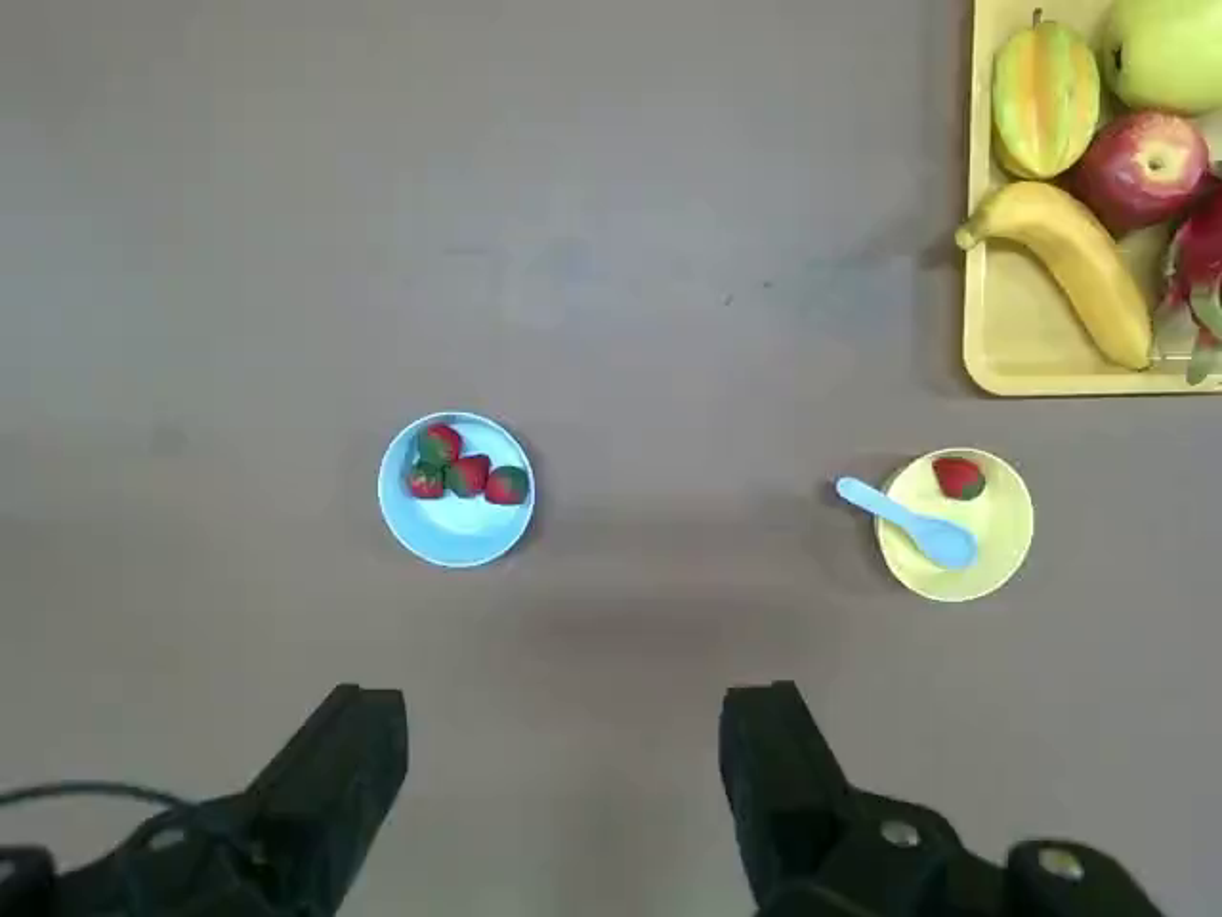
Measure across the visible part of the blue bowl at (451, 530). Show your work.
Physical size ≈ 11.9 cm
Edges: (456, 413), (456, 566)
Size in the image = 566 - 413 = 153 px
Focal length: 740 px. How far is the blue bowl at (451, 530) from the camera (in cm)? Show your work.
Distance = focal length × physical size / size in the image = 740 × 11.9 / 153 = 57.6 cm
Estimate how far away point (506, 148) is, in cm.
57.1
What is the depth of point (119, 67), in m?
0.566
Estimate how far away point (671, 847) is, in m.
0.648
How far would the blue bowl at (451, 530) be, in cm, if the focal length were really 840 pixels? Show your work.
Distance = focal length × physical size / size in the image = 840 × 11.9 / 153 = 65.3 cm
